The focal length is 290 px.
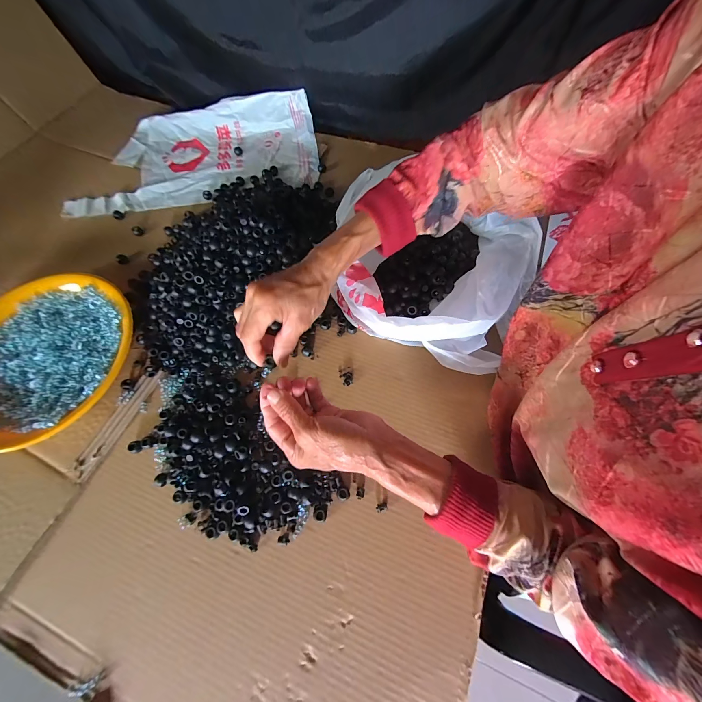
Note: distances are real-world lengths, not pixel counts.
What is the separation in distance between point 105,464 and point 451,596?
42.4cm

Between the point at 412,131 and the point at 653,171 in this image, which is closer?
the point at 653,171

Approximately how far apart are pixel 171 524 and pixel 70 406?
0.191 m

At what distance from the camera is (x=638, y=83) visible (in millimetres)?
184

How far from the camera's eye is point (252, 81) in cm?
58.1

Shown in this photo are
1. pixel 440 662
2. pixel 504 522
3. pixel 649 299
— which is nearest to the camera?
pixel 649 299

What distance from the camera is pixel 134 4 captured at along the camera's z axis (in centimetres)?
53.0

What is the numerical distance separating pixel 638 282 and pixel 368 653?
395 mm

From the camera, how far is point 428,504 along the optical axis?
0.822ft

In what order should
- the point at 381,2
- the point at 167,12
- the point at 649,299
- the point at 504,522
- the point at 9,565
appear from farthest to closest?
the point at 167,12 → the point at 381,2 → the point at 9,565 → the point at 504,522 → the point at 649,299

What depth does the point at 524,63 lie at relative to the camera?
41.9 cm

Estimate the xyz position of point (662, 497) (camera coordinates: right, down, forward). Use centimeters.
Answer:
(16.2, 7.6, 15.4)

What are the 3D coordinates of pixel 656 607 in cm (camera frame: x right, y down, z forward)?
(16.1, 13.5, 15.5)

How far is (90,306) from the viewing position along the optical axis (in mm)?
427

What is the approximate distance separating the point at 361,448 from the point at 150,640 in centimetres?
30.0

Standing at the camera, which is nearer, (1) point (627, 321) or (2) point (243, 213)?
(1) point (627, 321)

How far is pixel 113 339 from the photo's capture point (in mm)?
392

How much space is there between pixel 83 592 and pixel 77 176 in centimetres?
71.3

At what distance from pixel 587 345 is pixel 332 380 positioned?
0.885 feet

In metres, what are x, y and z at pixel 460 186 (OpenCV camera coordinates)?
(0.110, -0.166, 0.297)

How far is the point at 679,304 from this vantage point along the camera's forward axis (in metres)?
0.168

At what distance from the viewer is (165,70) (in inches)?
24.45

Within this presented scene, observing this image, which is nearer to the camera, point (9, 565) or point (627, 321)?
point (627, 321)
